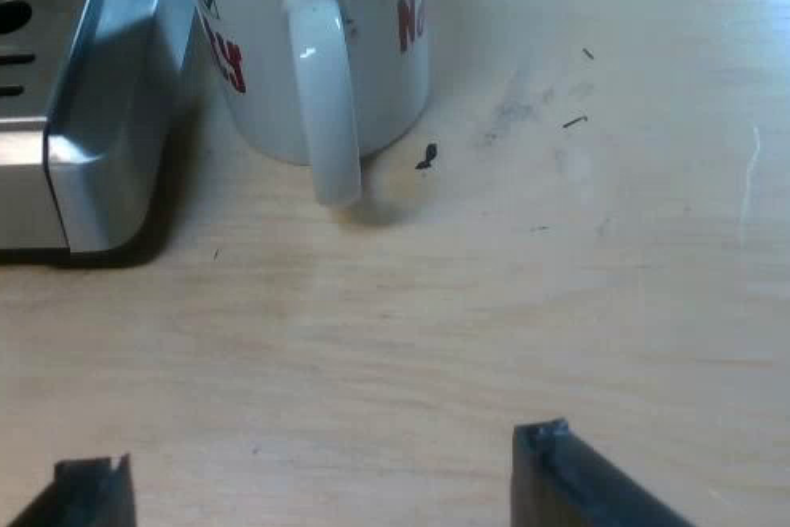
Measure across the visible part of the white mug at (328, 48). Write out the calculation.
Real size ≈ 7.8 cm
Opposite edges: (211, 48), (428, 48)
Size in the image = 428 - 211 = 217 px
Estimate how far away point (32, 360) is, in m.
0.334
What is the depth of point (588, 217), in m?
0.335
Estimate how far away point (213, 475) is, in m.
0.299
